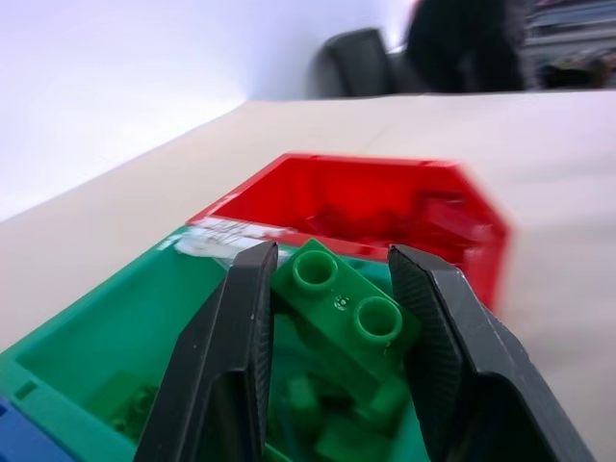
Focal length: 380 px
**Checking: how far is the point at (485, 320) from my camera right now? Roughly is fine. Reply in plain English.**
6 cm from the camera.

**Say the depth of the green brick at (345, 306). Roughly is fine. Reply in plain English.**
That's 8 cm.

**please estimate depth for the point at (89, 419)
Roughly is fine. Reply in plain English.**
Approximately 13 cm.

